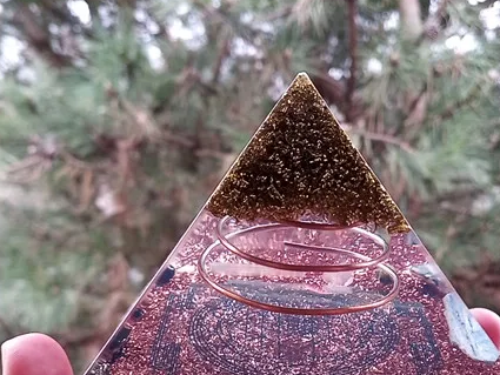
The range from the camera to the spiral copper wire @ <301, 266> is 23.1 cm.
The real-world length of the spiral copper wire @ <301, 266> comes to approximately 5.0 cm.
